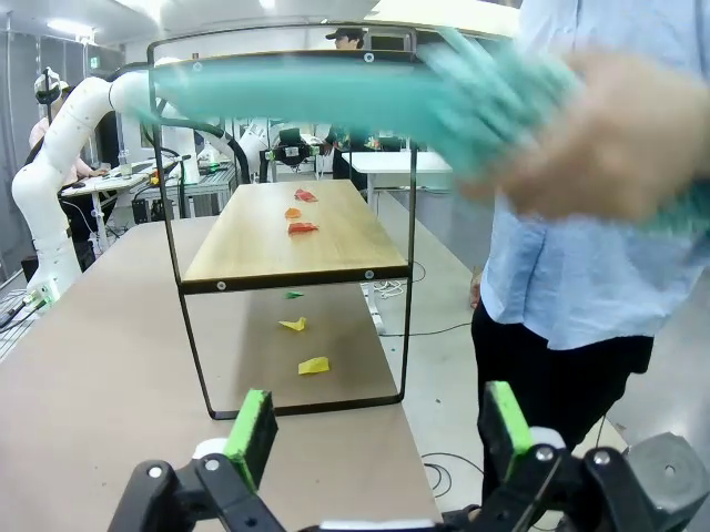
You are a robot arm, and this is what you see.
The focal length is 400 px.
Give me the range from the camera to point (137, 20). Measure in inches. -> 129.8 inches
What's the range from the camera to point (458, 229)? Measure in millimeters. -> 3350 millimeters
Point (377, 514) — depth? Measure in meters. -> 0.289 meters
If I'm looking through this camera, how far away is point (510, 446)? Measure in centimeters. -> 10.2 centimeters
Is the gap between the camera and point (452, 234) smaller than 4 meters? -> yes
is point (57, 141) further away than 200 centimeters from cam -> no
